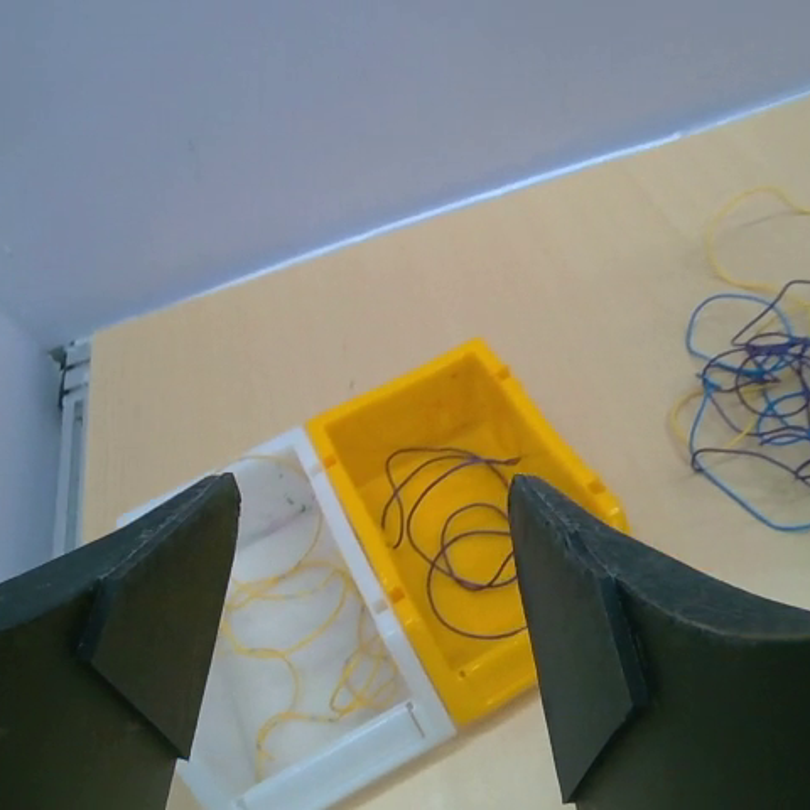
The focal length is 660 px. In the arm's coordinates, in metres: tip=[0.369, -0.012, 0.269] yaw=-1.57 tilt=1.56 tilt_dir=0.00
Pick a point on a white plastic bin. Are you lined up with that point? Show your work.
White plastic bin: pixel (319, 684)
Going straight down, the gripper lands at: (489, 739)
Error right in the image ≈ -0.093 m
Error up in the image ≈ 0.033 m
Image right, in the arm's axes = (cos(yaw), sin(yaw)) = (cos(-1.57), sin(-1.57)) = (0.001, -1.000)
Image up, in the arm's axes = (-sin(yaw), cos(yaw)) = (1.000, 0.001)
Move = error right × image right + error up × image up = -0.093 × (0.001, -1.000) + 0.033 × (1.000, 0.001) = (0.033, 0.093) m
New position = tip + move = (0.369, -0.012) + (0.033, 0.093) = (0.402, 0.081) m
Distance to move = √(0.033² + 0.093²) = 0.099 m
Lined up (within 0.02 m)? 0.099 ≥ 0.02, so no
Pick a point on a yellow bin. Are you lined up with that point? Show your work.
Yellow bin: pixel (458, 404)
Going straight down, the gripper lands at: (489, 739)
Error right in the image ≈ 0.002 m
Error up in the image ≈ 0.183 m
Image right, in the arm's axes = (cos(yaw), sin(yaw)) = (cos(-1.57), sin(-1.57)) = (0.001, -1.000)
Image up, in the arm's axes = (-sin(yaw), cos(yaw)) = (1.000, 0.001)
Move = error right × image right + error up × image up = 0.002 × (0.001, -1.000) + 0.183 × (1.000, 0.001) = (0.183, -0.002) m
New position = tip + move = (0.369, -0.012) + (0.183, -0.002) = (0.552, -0.014) m
Distance to move = √(0.183² + (-0.002)²) = 0.183 m
Lined up (within 0.02 m)? 0.183 ≥ 0.02, so no
